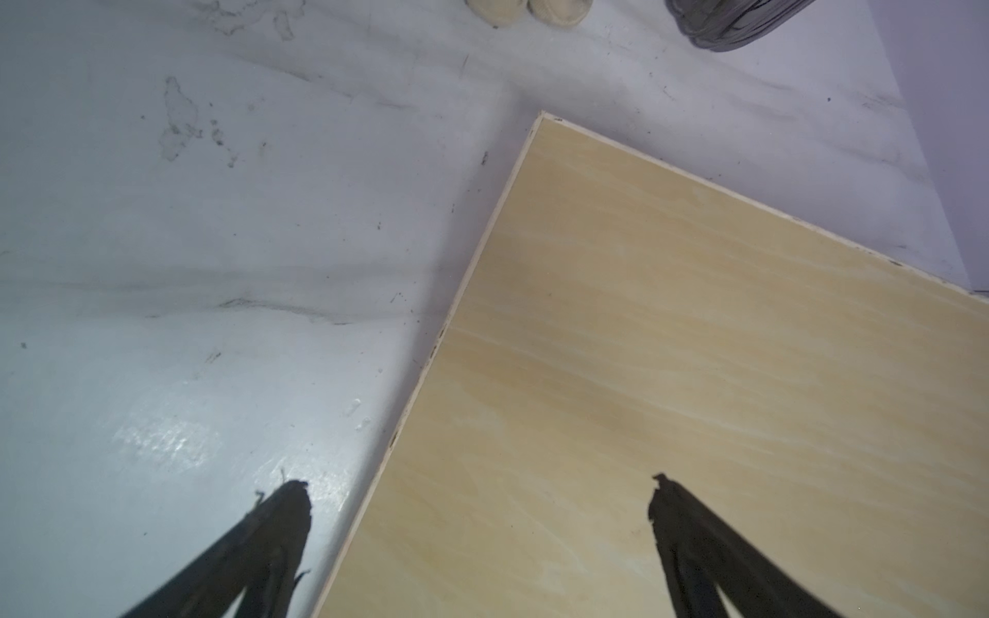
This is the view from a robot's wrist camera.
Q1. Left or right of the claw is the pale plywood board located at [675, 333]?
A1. I'd say right.

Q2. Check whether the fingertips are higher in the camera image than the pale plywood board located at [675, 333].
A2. No.

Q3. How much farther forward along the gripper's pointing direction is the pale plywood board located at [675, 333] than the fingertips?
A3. I'd say 0.088 meters.

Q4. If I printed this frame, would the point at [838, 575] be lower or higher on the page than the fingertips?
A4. The point at [838, 575] is lower in the frame.

